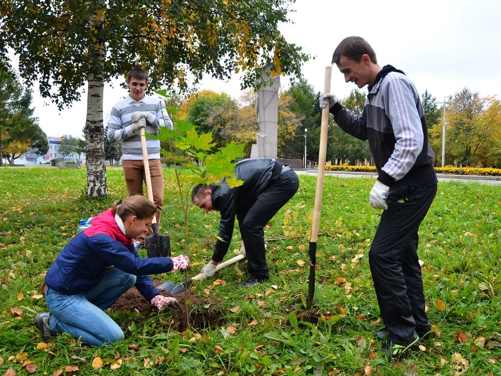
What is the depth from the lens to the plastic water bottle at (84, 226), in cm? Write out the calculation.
Edges: (93, 216), (77, 234)
Physical size across the line of sight ~ 21.9 cm
Apparent size = sqrt((93 - 77)**2 + (234 - 216)**2) = 24 px
Focal length ~ 360 px
Depth = focal length * physical size / apparent size = 360 * 21.9 / 24 = 328.5 cm
